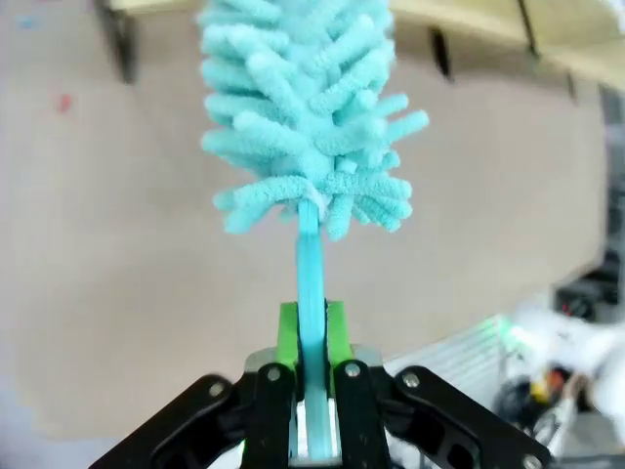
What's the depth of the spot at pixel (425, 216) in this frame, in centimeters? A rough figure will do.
About 47 cm

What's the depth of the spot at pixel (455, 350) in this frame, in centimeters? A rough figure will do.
About 73 cm

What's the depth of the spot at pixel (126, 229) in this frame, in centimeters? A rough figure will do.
About 33 cm

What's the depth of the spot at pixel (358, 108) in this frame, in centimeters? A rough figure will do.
About 12 cm

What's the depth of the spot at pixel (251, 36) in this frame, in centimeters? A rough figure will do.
About 10 cm

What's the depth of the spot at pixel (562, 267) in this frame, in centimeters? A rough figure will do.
About 63 cm

